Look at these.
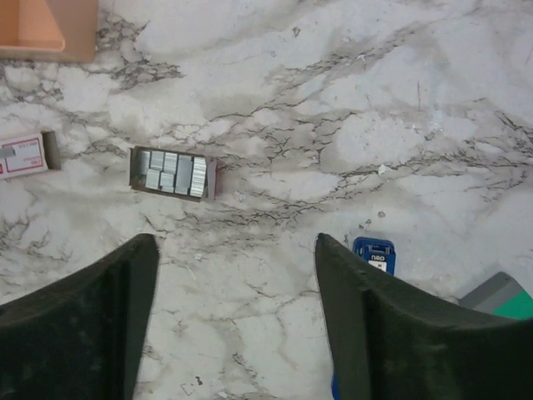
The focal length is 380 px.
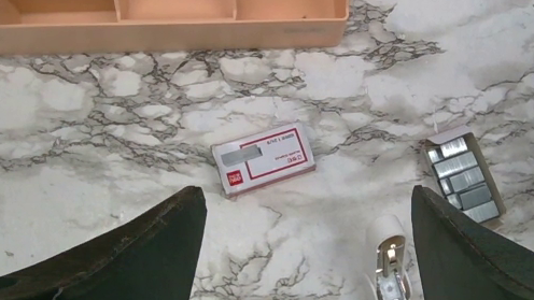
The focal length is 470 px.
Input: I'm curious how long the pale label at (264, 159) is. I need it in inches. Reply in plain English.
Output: close to 2.6 in
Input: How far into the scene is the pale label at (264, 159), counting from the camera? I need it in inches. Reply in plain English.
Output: The pale label at (264, 159) sits about 13.2 in away.
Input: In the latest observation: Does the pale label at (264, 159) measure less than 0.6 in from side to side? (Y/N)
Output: N
